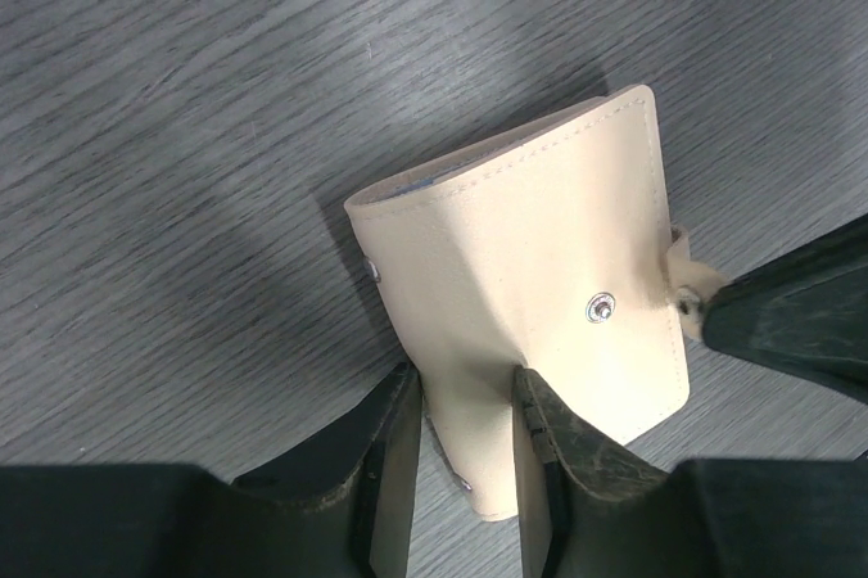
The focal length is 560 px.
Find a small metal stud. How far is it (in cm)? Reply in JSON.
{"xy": [602, 302], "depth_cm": 14.7}
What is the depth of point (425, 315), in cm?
12.8
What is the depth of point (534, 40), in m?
0.132
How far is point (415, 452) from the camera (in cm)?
12.8
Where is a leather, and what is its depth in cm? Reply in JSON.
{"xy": [519, 225], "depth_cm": 12.6}
